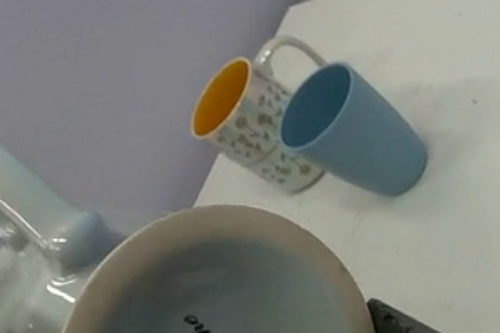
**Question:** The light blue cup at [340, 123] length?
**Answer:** 12.1cm

